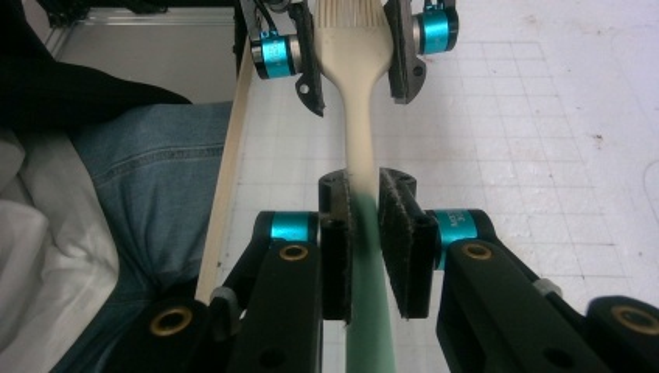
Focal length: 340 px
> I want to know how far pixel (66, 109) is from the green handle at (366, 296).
Approx. 32.6 cm.
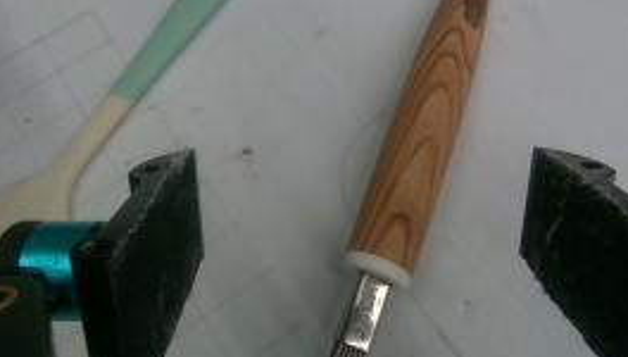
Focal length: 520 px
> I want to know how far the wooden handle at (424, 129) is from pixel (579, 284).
Approx. 7.8 cm.
